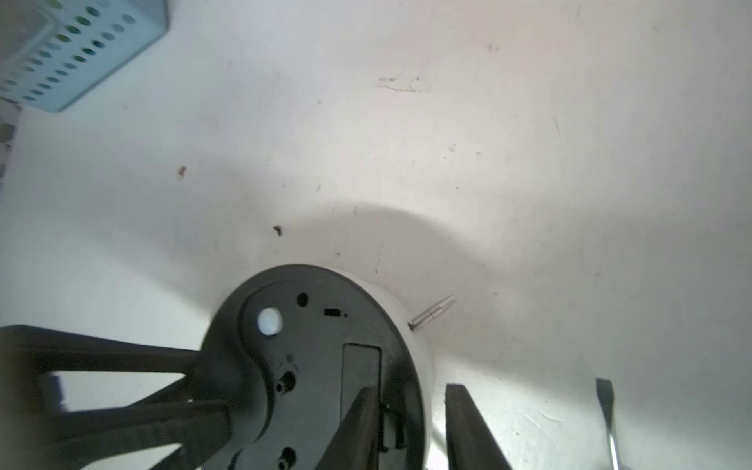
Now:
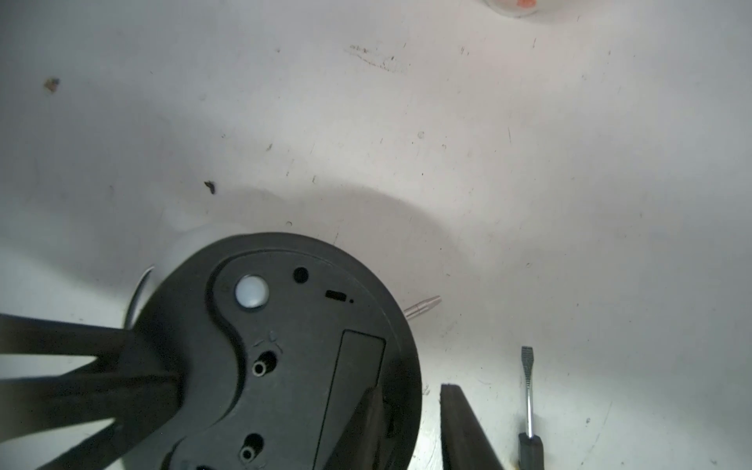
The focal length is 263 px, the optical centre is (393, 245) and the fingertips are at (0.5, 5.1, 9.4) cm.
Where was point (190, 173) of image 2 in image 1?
[263, 221]
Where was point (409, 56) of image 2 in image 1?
[434, 71]
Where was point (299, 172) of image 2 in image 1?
[342, 206]
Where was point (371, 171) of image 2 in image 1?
[405, 194]
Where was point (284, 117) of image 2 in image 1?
[328, 158]
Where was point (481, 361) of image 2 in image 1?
[546, 393]
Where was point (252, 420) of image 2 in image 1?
[283, 435]
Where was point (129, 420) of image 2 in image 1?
[188, 445]
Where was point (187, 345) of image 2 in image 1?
[229, 373]
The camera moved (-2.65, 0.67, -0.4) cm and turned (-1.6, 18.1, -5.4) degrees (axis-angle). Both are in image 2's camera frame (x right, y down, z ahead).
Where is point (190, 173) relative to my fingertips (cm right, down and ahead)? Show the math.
Same point in image 1: (263, 221)
Lens distortion: small
Without the rotation = (263, 221) rotated by (1.6, -18.1, 5.4) degrees = (139, 187)
Parallax in x = 139 − 190 = -51 px
Pixels from centre = 139 − 393 = -254 px
Depth = (focal length × move right − pixels from centre × move ahead) / parallax = (263 × (-2.65) − (-254) × (-0.4)) / (-51) = (-696.95 − 101.6) / (-51) = -798.55 / (-51) = 15.7 cm
Right of the camera ≈ -12.3 cm
Down from the camera ≈ -4.0 cm
From the fingertips = (right, down, depth) − fingertips = (-12.3, -4.0, 15.7) − (0.5, 5.1, 9.4) = (-12.8, -9.1, 6.3) cm
Is that point where the fingertips would close? no
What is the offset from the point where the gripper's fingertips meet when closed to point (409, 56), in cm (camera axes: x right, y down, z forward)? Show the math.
Same point in image 1: (434, 71)
Lens distortion: small
Without the rotation = (434, 71) rotated by (1.6, -18.1, 5.4) degrees = (367, 63)
Parallax in x = 367 − 409 = -42 px
Pixels from centre = 367 − 393 = -26 px
Depth = (focal length × move right − pixels from centre × move ahead) / parallax = (263 × (-2.65) − (-26) × (-0.4)) / (-42) = (-696.95 − 10.4) / (-42) = -707.35 / (-42) = 16.8 cm
Right of the camera ≈ 1.0 cm
Down from the camera ≈ -11.3 cm
From the fingertips = (right, down, depth) − fingertips = (1.0, -11.3, 16.8) − (0.5, 5.1, 9.4) = (0.5, -16.4, 7.4) cm
Is that point where the fingertips would close? no
